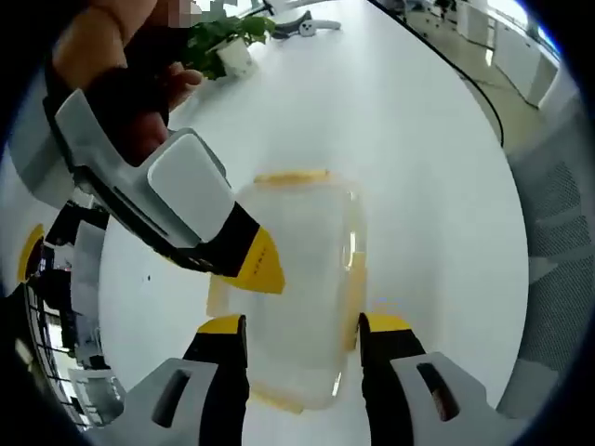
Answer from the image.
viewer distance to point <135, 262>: 35 centimetres
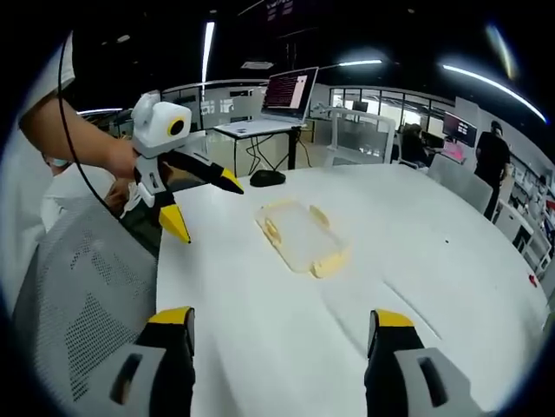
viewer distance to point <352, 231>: 34 centimetres
